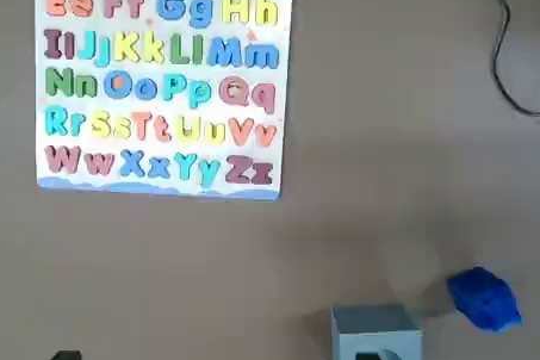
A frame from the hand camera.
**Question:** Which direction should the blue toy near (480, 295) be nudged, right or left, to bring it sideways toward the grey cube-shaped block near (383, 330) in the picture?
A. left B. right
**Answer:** A

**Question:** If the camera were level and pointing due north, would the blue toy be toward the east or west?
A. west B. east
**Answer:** B

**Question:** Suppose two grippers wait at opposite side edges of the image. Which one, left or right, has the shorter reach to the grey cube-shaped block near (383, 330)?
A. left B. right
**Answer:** B

